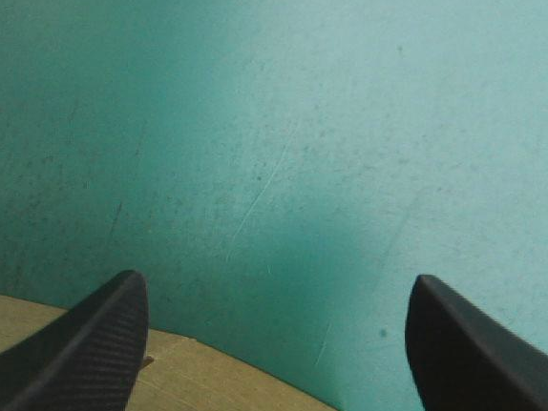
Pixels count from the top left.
Q: The spot at x=296, y=265 is how far from the camera?
Options: 28.2 cm | 42.8 cm
A: 28.2 cm
Q: I want to know how far the spot at x=401, y=116 is from the camera.
Options: 15.7 cm | 28.0 cm
A: 28.0 cm
Q: What's the camera's distance to the spot at x=358, y=10?
Options: 28.4 cm | 102.4 cm | 54.0 cm
A: 28.4 cm
Q: how far is it the spot at x=401, y=116 to the spot at x=358, y=10
Options: 12.7 cm | 7.1 cm
A: 7.1 cm
Q: Distance of the spot at x=411, y=114 from the lens?
Options: 27.9 cm | 59.1 cm | 265.2 cm | 125.3 cm
A: 27.9 cm
